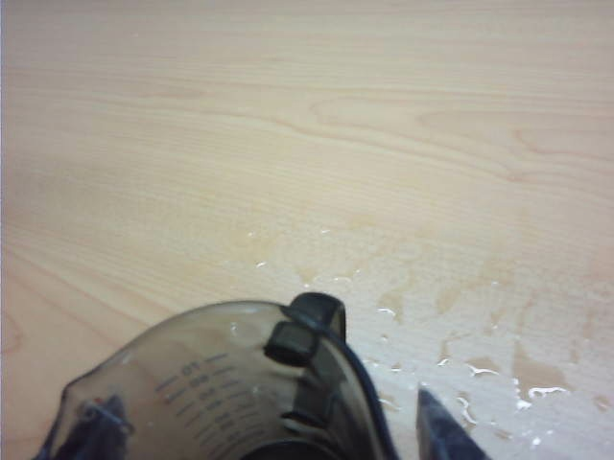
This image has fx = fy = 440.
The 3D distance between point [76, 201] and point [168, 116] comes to 83 mm.
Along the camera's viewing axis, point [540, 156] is 200 mm out.
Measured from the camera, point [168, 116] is 280 mm away.
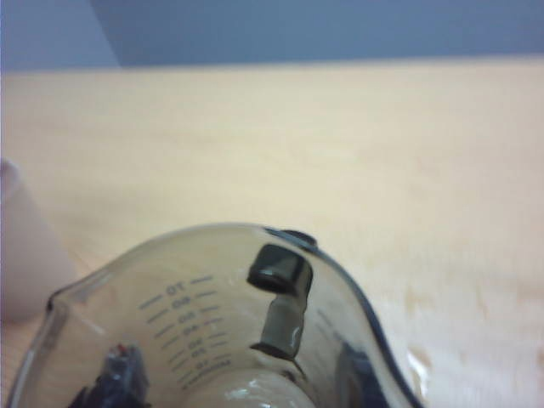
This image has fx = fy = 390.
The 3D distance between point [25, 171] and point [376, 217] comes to 400 mm.
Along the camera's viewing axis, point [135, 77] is 621 mm out.
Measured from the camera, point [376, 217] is 272 mm away.
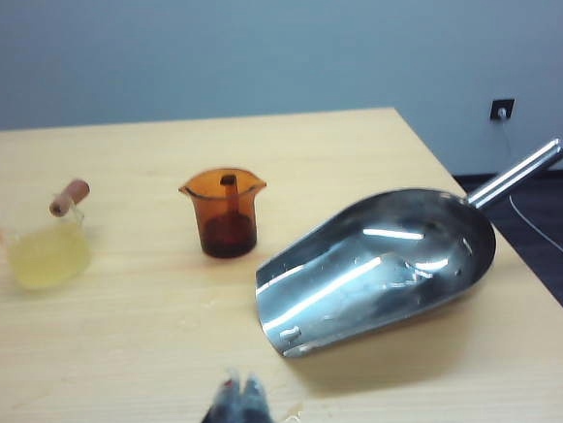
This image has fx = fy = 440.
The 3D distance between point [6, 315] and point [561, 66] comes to 2043 mm.
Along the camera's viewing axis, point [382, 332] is 298 mm out.
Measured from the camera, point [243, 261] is 373 mm away.
